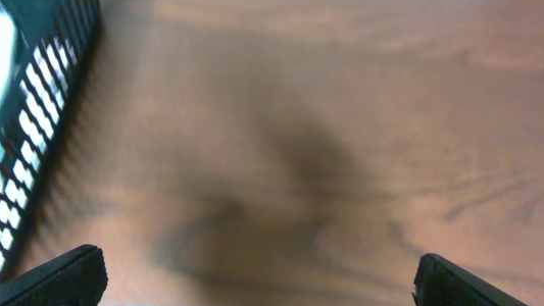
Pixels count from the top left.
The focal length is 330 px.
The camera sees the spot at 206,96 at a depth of 281 millimeters.
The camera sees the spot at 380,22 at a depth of 367 millimeters.
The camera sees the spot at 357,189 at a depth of 274 millimeters.
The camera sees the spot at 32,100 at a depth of 189 millimeters.
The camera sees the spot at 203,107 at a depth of 276 millimeters.
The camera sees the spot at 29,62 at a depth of 179 millimeters.
